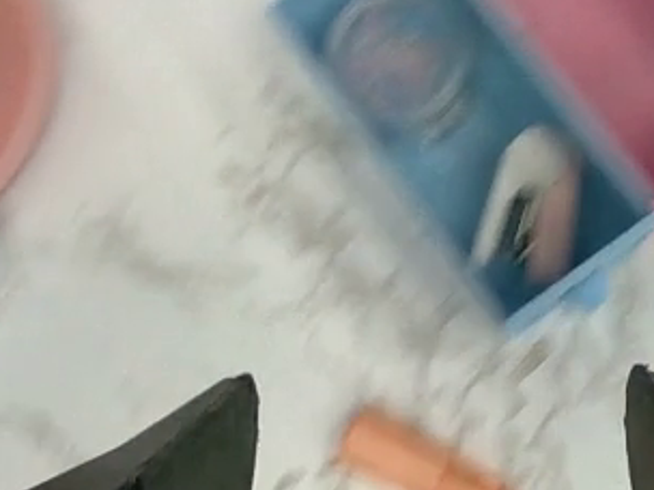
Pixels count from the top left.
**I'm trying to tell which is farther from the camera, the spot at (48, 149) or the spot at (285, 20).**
Of the spot at (48, 149) and the spot at (285, 20), the one farther from the camera is the spot at (48, 149).

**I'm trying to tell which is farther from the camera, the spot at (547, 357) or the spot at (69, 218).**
Of the spot at (547, 357) and the spot at (69, 218), the one farther from the camera is the spot at (69, 218).

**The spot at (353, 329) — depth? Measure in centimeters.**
The spot at (353, 329) has a depth from the camera of 39.8 centimetres.

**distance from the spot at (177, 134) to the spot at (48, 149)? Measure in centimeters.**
The vector from the spot at (177, 134) to the spot at (48, 149) has a length of 6.7 centimetres.

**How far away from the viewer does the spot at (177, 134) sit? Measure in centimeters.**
The z-distance from the camera to the spot at (177, 134) is 43.3 centimetres.

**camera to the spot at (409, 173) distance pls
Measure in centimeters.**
The distance between the lens and the spot at (409, 173) is 39.8 centimetres.

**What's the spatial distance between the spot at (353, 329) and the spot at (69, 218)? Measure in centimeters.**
As the crow flies, the spot at (353, 329) to the spot at (69, 218) is 15.3 centimetres.

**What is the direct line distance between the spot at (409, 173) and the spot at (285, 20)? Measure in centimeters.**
Going straight from the spot at (409, 173) to the spot at (285, 20) covers 9.0 centimetres.

